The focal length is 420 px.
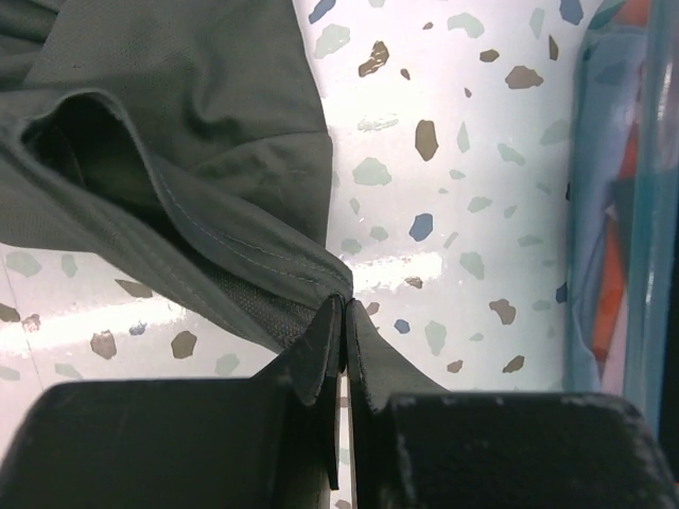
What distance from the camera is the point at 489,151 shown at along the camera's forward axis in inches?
8.82

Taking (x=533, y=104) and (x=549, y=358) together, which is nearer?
(x=533, y=104)

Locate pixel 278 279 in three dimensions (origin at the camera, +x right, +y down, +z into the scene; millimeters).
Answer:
(-32, 8, 192)

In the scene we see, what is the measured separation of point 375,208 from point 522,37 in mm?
117

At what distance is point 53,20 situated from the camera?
0.568 ft

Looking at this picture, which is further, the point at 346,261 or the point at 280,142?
the point at 346,261

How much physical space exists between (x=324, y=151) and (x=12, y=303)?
0.169 meters

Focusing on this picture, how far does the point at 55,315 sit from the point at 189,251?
0.086m

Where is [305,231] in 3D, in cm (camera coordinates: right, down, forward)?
(-2.1, -1.4, 20.5)

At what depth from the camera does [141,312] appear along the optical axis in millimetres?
212

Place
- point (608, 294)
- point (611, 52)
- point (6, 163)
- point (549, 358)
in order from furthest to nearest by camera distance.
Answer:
point (549, 358)
point (608, 294)
point (611, 52)
point (6, 163)

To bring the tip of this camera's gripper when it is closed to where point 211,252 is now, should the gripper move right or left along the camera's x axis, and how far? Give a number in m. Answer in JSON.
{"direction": "left", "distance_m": 0.058}

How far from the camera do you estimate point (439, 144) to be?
21.9 centimetres

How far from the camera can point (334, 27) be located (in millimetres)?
200

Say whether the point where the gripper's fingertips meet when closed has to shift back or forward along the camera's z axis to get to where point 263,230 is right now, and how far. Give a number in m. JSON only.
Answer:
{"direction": "forward", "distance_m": 0.039}

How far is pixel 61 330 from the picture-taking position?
8.16 inches

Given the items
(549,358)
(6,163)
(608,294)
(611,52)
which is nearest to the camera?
(6,163)

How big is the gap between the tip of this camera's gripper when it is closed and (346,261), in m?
0.076

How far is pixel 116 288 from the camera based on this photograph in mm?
208

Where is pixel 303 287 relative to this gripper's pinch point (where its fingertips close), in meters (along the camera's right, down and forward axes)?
(-0.019, -0.005, 0.045)

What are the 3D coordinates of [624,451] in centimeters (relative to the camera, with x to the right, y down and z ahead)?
(2.0, 1.4, 3.0)

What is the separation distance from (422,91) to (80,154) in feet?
0.534

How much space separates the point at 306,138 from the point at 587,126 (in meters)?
0.143

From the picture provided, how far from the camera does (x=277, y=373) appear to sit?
3.21 inches

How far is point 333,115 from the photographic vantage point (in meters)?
0.208

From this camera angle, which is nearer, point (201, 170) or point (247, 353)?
point (201, 170)

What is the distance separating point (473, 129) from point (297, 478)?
0.209m
